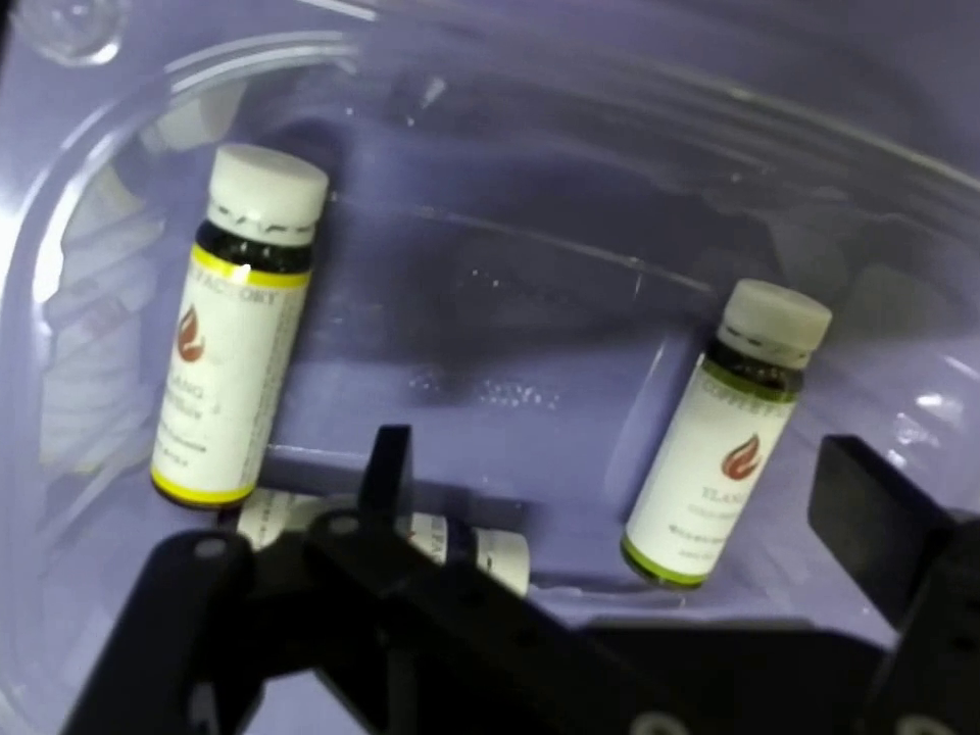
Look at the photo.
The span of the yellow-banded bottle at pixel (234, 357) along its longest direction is 3.2 in.
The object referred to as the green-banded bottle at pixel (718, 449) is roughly 3.1 in long.
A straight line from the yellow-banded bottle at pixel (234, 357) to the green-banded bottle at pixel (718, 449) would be 4.4 in long.
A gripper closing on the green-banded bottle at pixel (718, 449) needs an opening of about 0.9 in.
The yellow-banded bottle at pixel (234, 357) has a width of 1.0 in.
